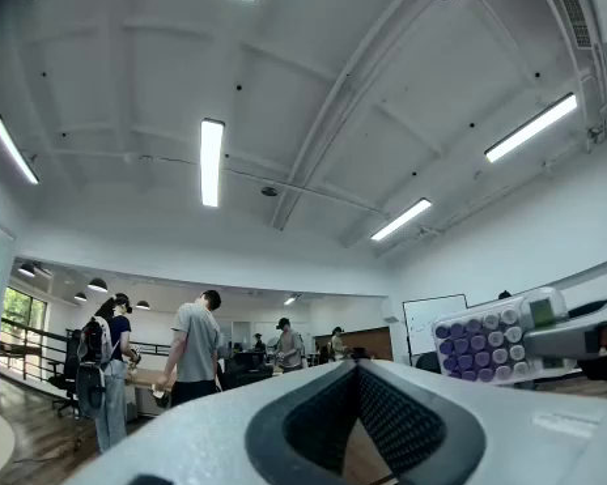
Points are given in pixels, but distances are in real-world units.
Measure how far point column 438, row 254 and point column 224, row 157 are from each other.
~3.99 m

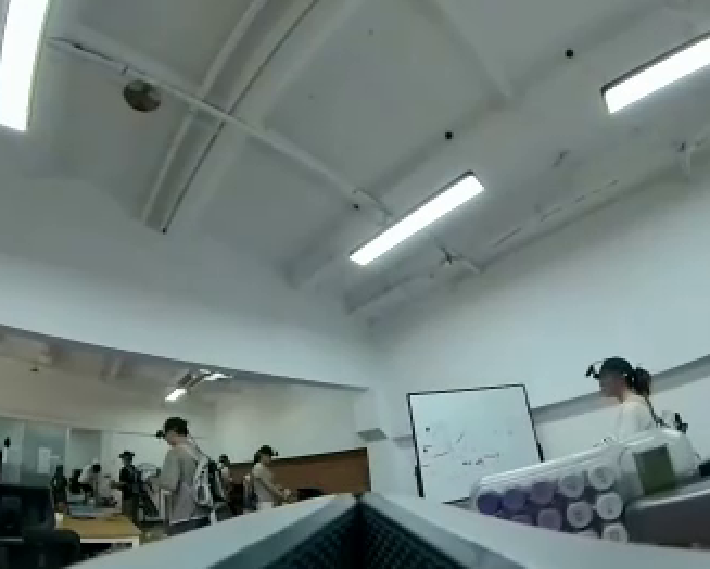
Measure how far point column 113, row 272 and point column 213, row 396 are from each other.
~3.14 m

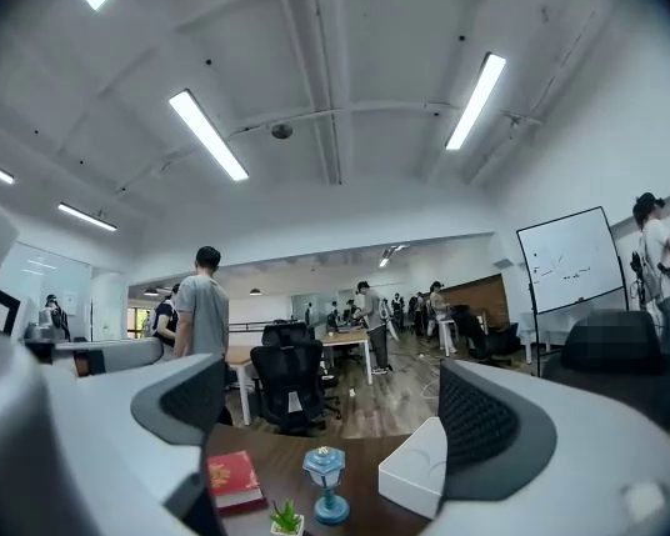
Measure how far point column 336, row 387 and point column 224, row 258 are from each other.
~2.80 m

